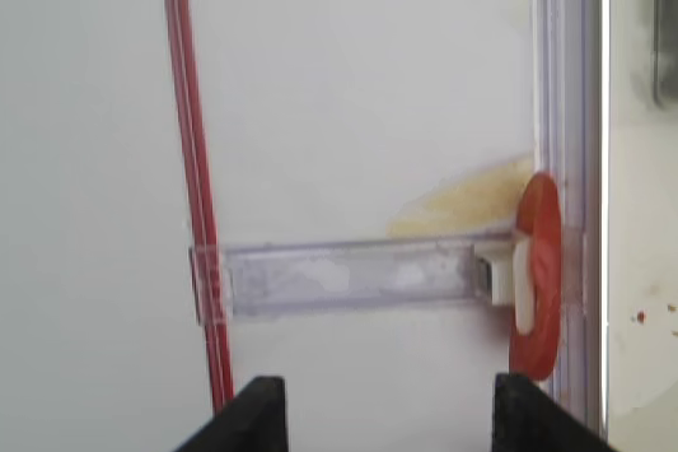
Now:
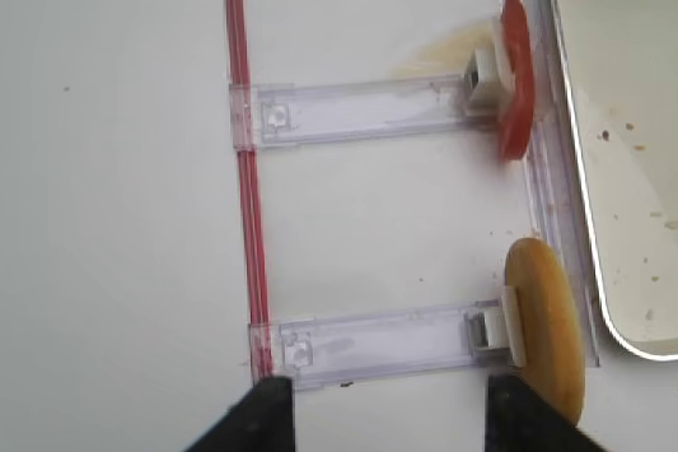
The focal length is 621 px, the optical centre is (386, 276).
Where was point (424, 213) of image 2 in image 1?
[419, 396]
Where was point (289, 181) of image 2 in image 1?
[266, 356]
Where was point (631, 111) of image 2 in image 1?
[677, 288]
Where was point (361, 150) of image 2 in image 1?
[350, 323]
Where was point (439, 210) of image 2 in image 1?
[436, 394]
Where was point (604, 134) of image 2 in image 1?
[640, 315]
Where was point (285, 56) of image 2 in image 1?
[258, 203]
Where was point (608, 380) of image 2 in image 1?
out of view
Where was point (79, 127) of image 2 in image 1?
[14, 288]
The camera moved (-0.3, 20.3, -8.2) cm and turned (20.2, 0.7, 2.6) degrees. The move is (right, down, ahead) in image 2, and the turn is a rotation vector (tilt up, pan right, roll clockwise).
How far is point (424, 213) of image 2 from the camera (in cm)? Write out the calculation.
Same point in image 1: (419, 396)
Lens distortion: small
With the camera's turn undone = (419, 396) rotated by (-20.2, -0.7, -2.6) degrees = (427, 649)
Disparity in y = 649 - 213 = 436 px
Pixels from centre = 649 - 276 = 373 px
Depth = (focal length * move down - pixels from centre * move ahead) / disparity = (621 * 20.3 - 373 * (-8.2)) / 436 = (12606.3 - (-3058.6)) / 436 = 15664.9 / 436 = 35.9 cm
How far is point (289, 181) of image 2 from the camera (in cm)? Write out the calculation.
Same point in image 1: (266, 356)
Lens distortion: small
With the camera's turn undone = (266, 356) rotated by (-20.2, -0.7, -2.6) degrees = (253, 607)
Disparity in y = 607 - 181 = 426 px
Pixels from centre = 607 - 276 = 331 px
Depth = (focal length * move down - pixels from centre * move ahead) / disparity = (621 * 20.3 - 331 * (-8.2)) / 426 = (12606.3 - (-2714.2)) / 426 = 15320.5 / 426 = 36.0 cm
